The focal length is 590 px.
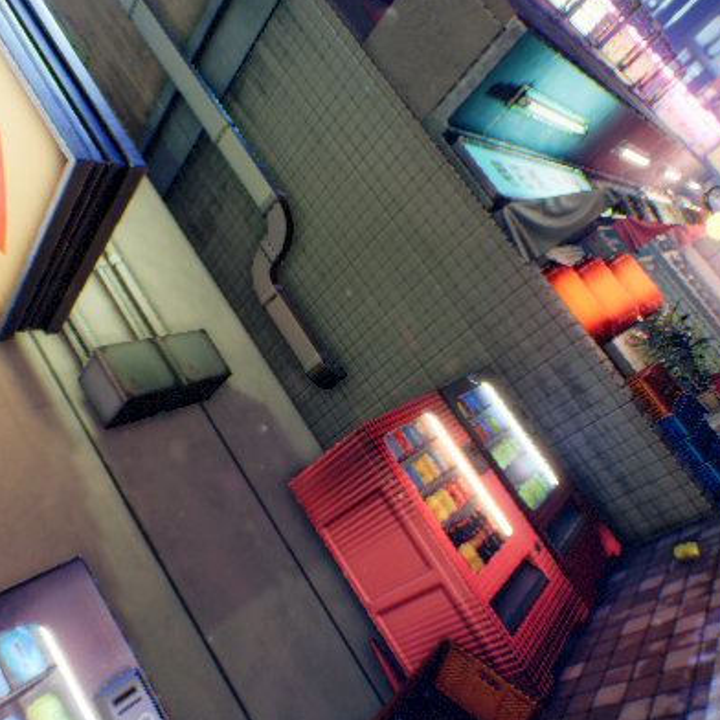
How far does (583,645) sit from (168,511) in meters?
3.01

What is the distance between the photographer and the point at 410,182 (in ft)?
19.8

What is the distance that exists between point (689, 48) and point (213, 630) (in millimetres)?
81467

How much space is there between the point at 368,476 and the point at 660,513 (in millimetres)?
2928

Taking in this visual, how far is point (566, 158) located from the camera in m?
8.99

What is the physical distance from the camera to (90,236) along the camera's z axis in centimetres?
308

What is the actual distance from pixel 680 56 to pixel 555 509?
78891 mm

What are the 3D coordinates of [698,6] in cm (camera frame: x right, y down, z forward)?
(3550, -3690, 6667)

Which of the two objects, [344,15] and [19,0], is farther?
[344,15]

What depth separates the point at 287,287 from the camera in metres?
7.16

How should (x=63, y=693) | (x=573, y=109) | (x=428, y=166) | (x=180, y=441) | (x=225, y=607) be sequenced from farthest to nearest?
1. (x=573, y=109)
2. (x=428, y=166)
3. (x=180, y=441)
4. (x=225, y=607)
5. (x=63, y=693)

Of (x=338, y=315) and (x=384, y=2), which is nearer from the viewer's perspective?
(x=338, y=315)

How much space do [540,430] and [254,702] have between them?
11.9 feet

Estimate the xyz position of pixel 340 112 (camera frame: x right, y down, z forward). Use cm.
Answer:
(-22, -255, 636)

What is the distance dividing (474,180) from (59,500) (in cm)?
449

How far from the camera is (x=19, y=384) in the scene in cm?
354

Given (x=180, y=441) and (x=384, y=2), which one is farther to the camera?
(x=384, y=2)

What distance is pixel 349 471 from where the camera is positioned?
160 inches

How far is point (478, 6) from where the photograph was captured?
547 cm

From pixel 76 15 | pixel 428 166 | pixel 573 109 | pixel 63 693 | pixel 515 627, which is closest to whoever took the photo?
pixel 63 693

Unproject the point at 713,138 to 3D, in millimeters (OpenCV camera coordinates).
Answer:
(13613, -8440, 24120)

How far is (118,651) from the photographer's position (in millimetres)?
2154

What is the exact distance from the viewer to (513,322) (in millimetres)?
5688
